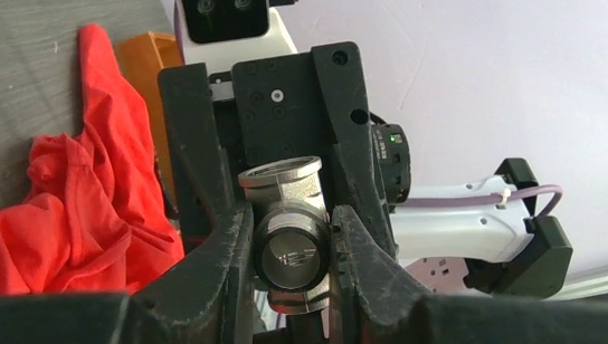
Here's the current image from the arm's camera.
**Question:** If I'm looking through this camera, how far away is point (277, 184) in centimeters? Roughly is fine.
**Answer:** 14 cm.

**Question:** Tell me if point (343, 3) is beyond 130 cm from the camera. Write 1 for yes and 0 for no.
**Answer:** 0

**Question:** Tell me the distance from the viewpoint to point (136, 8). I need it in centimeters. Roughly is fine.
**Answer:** 65 cm.

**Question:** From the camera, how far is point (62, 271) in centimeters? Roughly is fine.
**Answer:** 34 cm.

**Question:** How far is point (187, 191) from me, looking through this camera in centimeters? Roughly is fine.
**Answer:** 21 cm.

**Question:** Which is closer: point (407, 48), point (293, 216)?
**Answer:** Point (293, 216).

